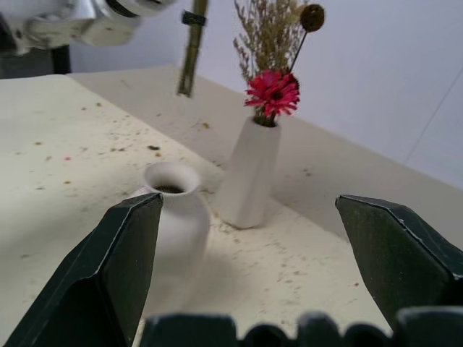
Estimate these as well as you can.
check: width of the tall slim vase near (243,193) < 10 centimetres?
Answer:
yes
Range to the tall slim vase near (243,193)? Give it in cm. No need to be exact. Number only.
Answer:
36
